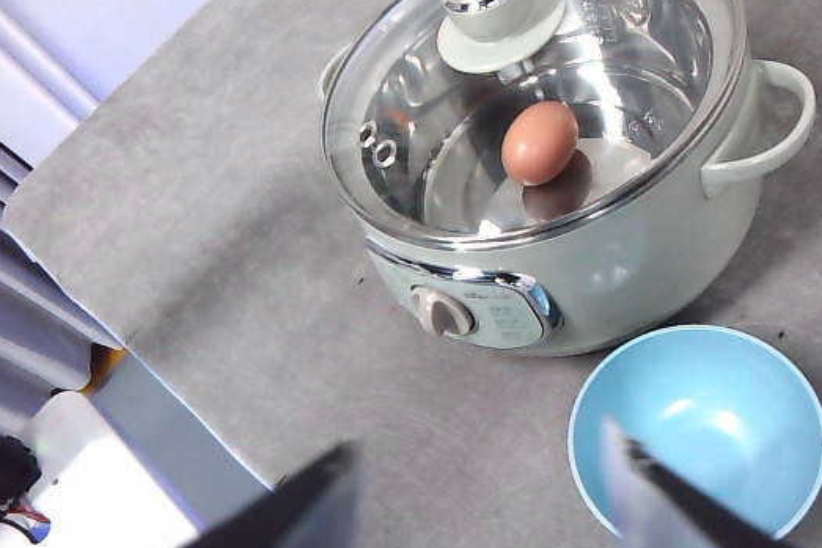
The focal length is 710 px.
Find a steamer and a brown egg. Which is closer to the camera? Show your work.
Steamer: at (634, 256), depth ~ 34.5 cm
Brown egg: at (539, 140), depth ~ 42.6 cm
Depths: 34.5 < 42.6
Answer: steamer
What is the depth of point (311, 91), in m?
0.68
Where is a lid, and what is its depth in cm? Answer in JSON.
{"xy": [634, 40], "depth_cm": 42.2}
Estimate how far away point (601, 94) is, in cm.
46.7
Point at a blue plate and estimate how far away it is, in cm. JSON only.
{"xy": [700, 431], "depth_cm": 38.7}
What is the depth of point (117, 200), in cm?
70.1
